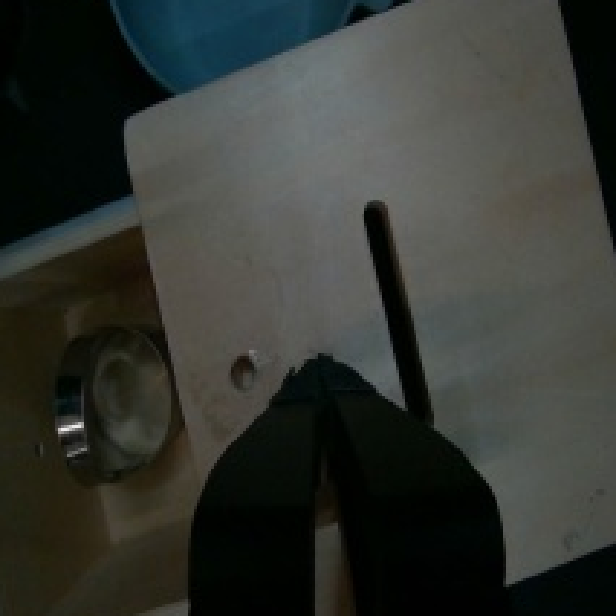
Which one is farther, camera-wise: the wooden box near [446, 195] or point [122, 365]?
point [122, 365]
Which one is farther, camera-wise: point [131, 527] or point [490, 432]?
point [131, 527]
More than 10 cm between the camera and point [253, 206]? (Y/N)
Y
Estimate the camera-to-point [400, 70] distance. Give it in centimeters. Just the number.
14.6
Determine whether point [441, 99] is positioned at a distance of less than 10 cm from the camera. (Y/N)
N
